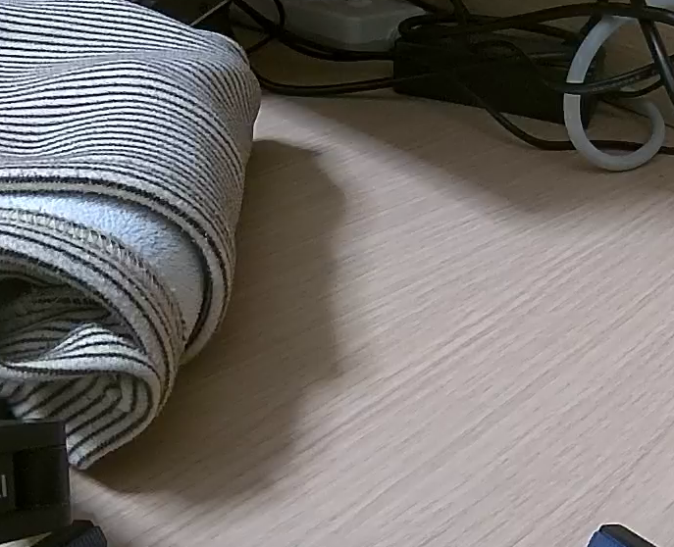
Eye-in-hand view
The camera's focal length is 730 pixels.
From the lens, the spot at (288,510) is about 158 millimeters away.
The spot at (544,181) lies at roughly 303 millimeters from the camera.
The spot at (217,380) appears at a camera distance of 196 millimeters.
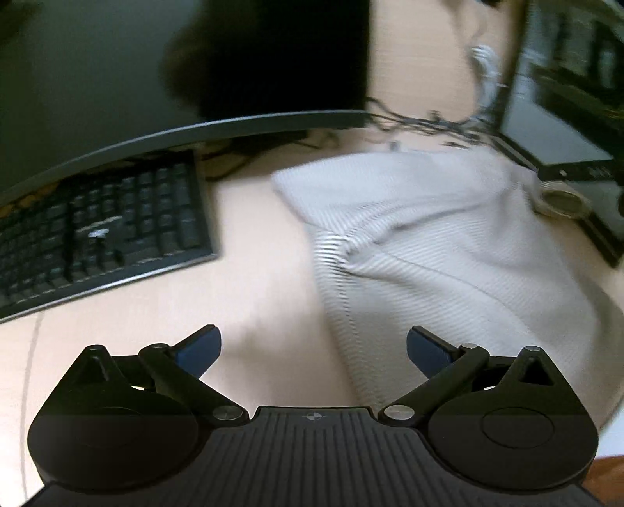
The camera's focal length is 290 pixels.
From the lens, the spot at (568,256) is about 277 millimeters away.
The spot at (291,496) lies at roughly 38 millimeters from the camera.
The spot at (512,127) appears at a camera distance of 425 millimeters.
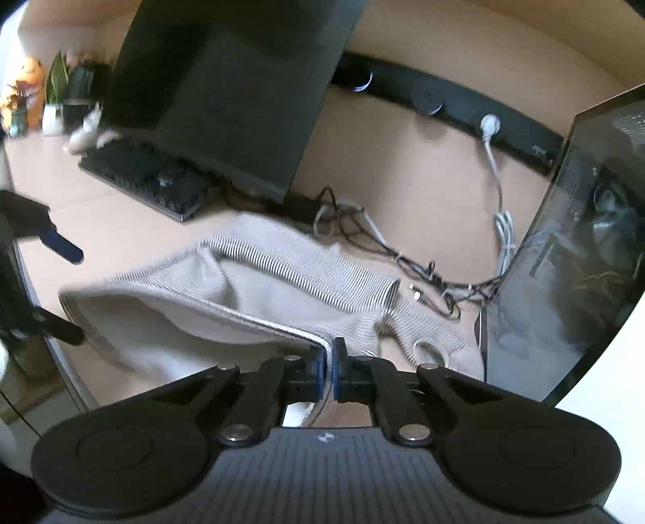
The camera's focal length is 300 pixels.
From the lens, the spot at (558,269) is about 286 millimeters away.
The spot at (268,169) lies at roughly 443 millimeters from the camera.
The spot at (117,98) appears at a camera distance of 552 millimeters.
